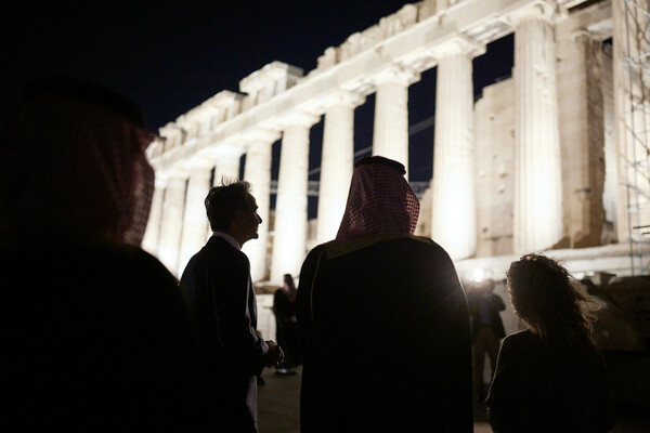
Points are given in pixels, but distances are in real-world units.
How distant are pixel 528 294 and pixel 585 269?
39.4ft

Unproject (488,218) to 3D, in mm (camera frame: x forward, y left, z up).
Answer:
(22688, -6965, -69)

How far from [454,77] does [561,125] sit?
4460 millimetres

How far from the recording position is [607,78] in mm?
21094

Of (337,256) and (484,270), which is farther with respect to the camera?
(484,270)

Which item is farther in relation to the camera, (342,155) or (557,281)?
(342,155)

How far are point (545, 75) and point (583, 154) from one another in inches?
144

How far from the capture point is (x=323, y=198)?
2384cm

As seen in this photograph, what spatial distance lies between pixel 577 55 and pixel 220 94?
64.5ft

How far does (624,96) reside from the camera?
1427cm

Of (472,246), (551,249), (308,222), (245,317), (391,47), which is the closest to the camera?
(245,317)

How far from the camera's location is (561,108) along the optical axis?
20.3 meters

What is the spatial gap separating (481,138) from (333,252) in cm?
2277

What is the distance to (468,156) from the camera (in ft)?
63.1

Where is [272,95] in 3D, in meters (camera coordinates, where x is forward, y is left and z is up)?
(28.20, 2.79, 6.42)

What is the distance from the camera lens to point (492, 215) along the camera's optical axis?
73.9 feet

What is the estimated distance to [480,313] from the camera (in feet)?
31.1

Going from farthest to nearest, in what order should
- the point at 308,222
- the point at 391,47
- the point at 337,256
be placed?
the point at 308,222 > the point at 391,47 > the point at 337,256

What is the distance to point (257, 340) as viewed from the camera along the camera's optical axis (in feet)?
11.5

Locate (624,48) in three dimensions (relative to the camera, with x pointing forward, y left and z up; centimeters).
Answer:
(1462, -825, 464)

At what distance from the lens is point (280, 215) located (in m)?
26.3

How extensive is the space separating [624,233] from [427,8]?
464 inches

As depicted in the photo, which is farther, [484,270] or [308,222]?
[308,222]
